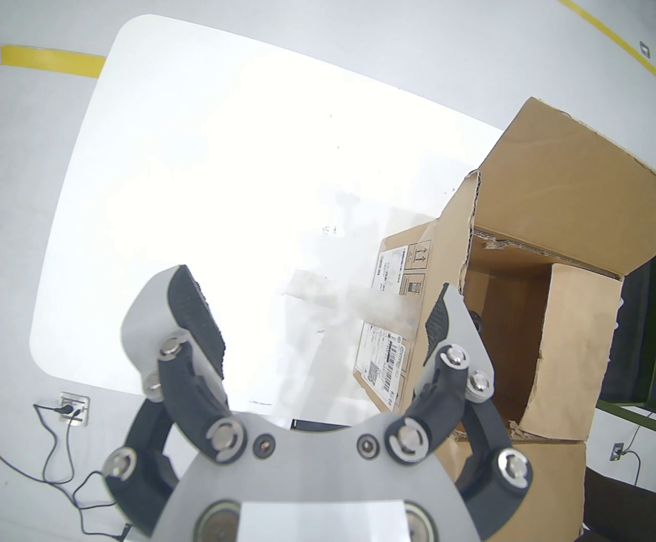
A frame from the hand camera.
Find the distance between point x=435, y=182 and the camera.
A) 20.4 cm B) 194.3 cm C) 91.7 cm D) 43.2 cm
D

Find the depth of point x=409, y=102.
A) 20.4 cm B) 42.5 cm C) 88.7 cm
B

What is the depth value of point x=520, y=84?
A) 66.0 cm B) 47.0 cm
B

How much distance separates the camera from point x=206, y=140?
A) 17.6 cm B) 25.6 cm C) 37.2 cm
C

From where this photo was taken, how far away is point x=360, y=367?
A) 69.7 cm B) 38.5 cm
B

What distance is there between point x=360, y=367 and point x=206, y=140?
A) 63.7 cm B) 43.0 cm
B

